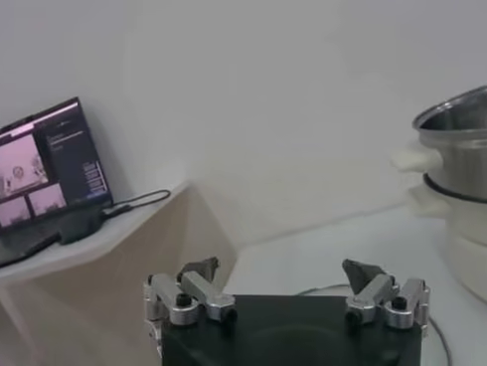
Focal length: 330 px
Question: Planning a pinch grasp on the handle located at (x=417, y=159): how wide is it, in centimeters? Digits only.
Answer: 6

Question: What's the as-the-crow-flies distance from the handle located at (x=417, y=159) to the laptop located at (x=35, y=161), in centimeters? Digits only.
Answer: 82

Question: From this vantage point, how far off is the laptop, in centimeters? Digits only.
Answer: 76

